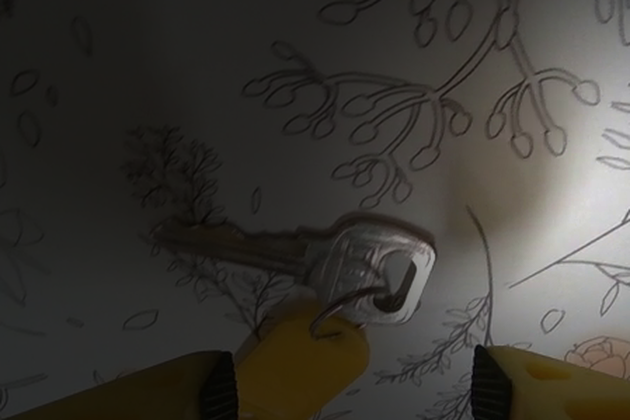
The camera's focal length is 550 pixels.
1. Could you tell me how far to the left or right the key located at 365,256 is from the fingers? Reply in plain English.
Laterally, the key located at 365,256 lies away from the gripper tips by 0.1 inches to the right.
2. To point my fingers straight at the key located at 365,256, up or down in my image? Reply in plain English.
Aiming the end effector at the key located at 365,256 requires, in the camera image, a move up.
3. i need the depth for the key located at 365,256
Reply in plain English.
The camera sees the key located at 365,256 at a depth of 4.1 inches.
